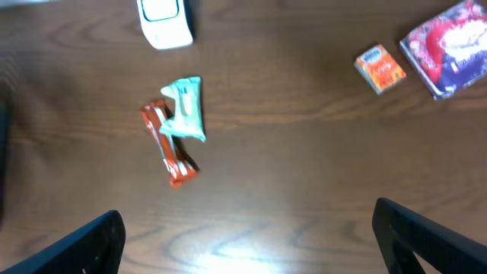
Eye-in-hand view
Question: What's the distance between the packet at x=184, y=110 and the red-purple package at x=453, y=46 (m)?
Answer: 0.461

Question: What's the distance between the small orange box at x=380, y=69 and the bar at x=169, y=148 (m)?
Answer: 0.405

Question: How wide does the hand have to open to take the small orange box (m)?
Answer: 0.078

